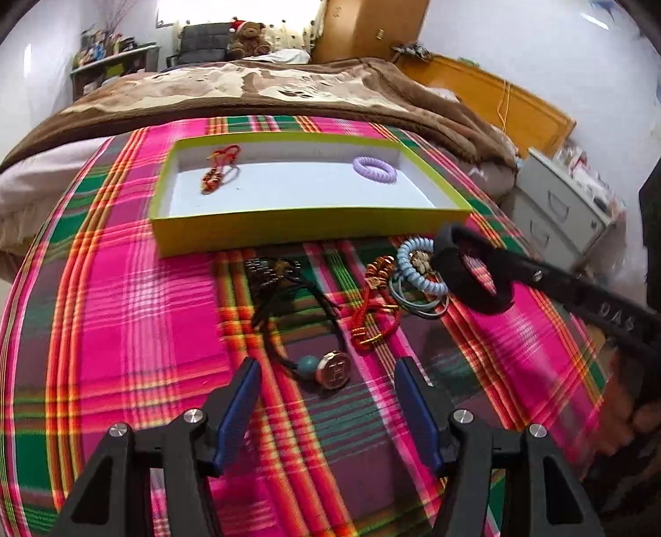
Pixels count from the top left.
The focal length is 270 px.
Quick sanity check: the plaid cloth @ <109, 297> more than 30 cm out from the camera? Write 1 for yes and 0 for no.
0
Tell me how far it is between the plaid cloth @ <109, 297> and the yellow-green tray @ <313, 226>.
I get 15.2 cm.
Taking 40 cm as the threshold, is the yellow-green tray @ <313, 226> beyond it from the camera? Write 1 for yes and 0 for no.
0
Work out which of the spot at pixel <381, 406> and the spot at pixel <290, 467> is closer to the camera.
The nearer one is the spot at pixel <290, 467>.
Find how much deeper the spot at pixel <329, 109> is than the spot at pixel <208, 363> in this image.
About 42.1 cm.
